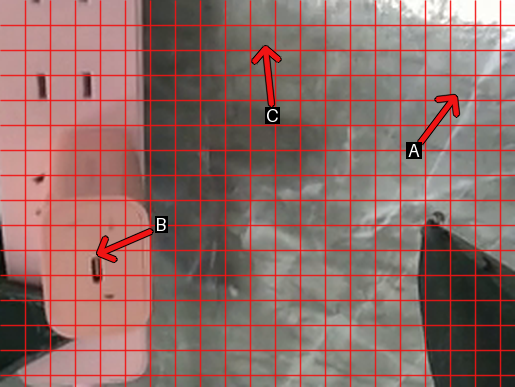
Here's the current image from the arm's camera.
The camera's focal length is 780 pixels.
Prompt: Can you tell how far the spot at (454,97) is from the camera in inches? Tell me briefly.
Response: Roughly 7.8 inches from the viewpoint.

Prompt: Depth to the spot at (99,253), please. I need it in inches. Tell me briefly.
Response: Close to 7.8 inches.

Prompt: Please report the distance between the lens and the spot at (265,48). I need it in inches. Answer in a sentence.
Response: It's about 8.9 inches away.

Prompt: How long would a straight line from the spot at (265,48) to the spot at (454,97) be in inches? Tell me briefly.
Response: Estimated: 2.3 inches.

